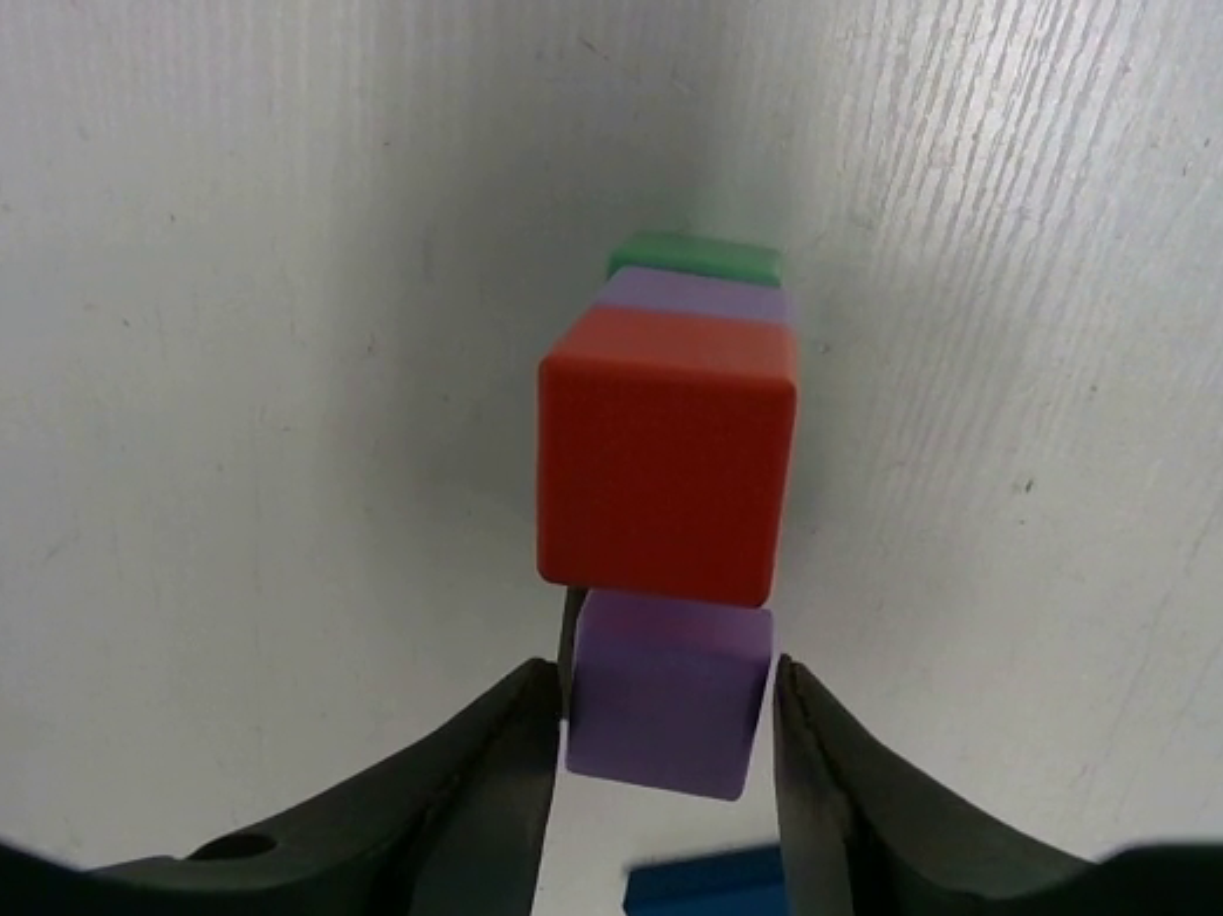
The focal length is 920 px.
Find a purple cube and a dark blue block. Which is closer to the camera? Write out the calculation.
Purple cube: pixel (668, 673), depth ≈ 14.0 cm
Dark blue block: pixel (711, 912), depth ≈ 24.9 cm
Depths: 14.0 < 24.9
Closer to the camera: purple cube
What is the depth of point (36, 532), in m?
0.227
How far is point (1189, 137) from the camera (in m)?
0.165
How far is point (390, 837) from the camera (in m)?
0.077
